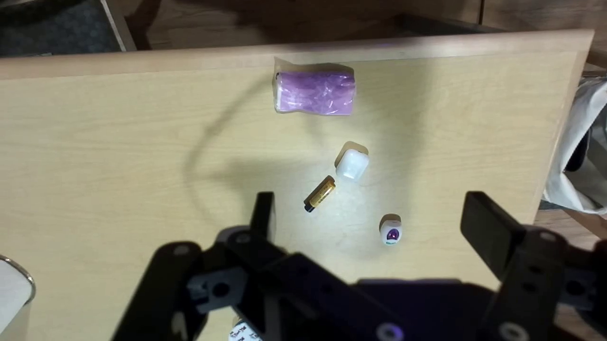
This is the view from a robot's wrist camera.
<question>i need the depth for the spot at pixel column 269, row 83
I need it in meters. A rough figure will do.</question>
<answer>It's about 0.51 meters away.</answer>
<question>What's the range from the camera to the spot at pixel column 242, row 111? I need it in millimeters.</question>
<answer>535 millimeters.</answer>
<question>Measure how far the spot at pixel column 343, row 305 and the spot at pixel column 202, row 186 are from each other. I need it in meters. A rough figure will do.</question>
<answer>Around 0.55 meters, point to point.</answer>
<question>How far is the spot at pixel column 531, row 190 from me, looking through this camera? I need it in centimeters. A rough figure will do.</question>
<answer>Estimated at 61 centimeters.</answer>
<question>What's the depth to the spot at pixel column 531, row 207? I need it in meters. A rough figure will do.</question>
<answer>0.63 meters from the camera.</answer>
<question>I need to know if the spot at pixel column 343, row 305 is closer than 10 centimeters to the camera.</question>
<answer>yes</answer>
